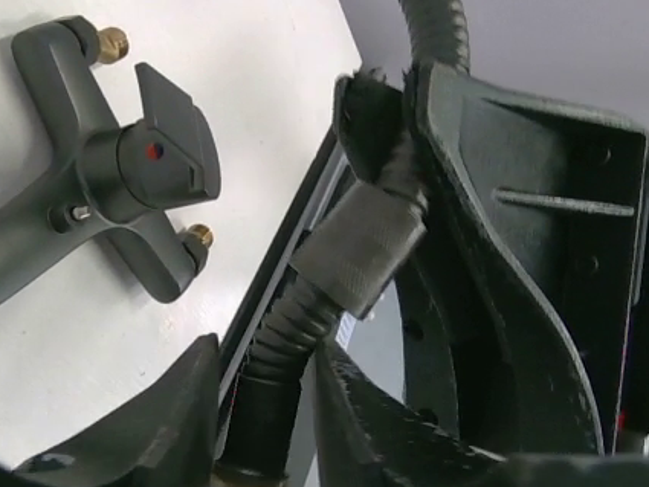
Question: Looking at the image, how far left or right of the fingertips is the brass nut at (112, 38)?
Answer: Left 96 mm

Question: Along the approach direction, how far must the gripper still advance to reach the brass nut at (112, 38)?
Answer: 261 mm

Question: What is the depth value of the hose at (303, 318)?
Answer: 132 mm

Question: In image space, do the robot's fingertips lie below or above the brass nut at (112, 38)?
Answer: Below

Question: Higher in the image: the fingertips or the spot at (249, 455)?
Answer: The fingertips

